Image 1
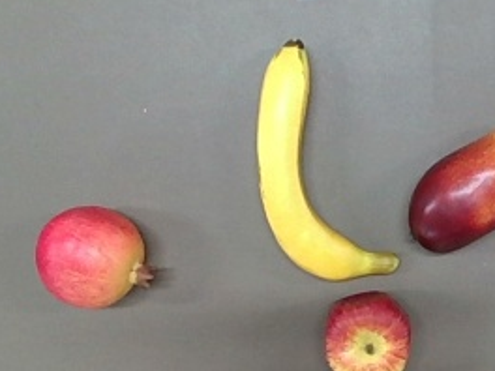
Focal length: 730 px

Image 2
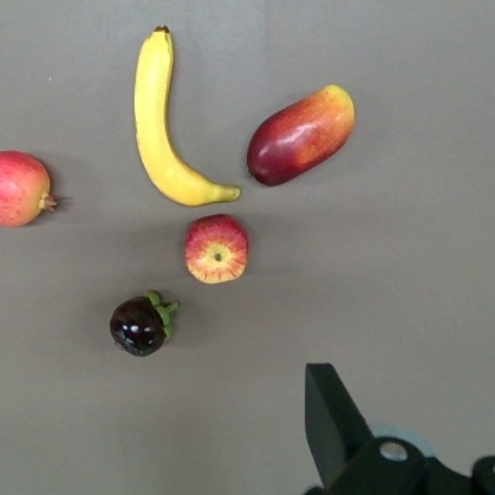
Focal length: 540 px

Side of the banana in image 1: right.
